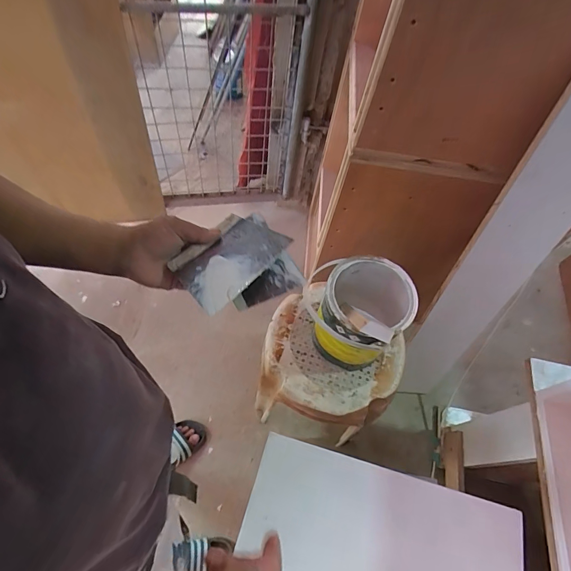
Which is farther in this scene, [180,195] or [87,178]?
[180,195]

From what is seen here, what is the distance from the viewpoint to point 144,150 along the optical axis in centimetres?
116.8

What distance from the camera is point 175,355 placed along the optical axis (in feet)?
4.049

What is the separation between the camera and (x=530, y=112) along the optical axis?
0.687m

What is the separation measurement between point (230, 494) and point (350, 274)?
72.6 cm

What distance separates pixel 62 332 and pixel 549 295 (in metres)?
1.532

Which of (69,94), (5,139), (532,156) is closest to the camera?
(532,156)

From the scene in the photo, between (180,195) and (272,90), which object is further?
(180,195)

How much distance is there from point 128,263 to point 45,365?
19.2 centimetres

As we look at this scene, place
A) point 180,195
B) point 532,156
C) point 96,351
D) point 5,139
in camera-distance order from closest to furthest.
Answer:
1. point 96,351
2. point 532,156
3. point 5,139
4. point 180,195

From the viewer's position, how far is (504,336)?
1.397 m

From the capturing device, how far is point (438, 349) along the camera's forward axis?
113.7 centimetres

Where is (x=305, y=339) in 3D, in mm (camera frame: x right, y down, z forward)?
(44, 121, 836)

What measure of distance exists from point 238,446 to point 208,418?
12.8 cm

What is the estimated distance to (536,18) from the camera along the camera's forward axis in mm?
430

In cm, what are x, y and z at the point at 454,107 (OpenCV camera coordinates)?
(29.1, -30.8, 65.1)

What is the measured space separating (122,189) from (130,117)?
0.768ft

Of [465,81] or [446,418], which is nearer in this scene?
[465,81]

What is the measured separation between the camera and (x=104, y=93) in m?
1.006

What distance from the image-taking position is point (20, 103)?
1037 mm

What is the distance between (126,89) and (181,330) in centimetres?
72.7

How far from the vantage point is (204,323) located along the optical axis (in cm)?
126.3

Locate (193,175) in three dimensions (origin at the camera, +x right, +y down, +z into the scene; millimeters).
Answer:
(-339, -407, 1388)
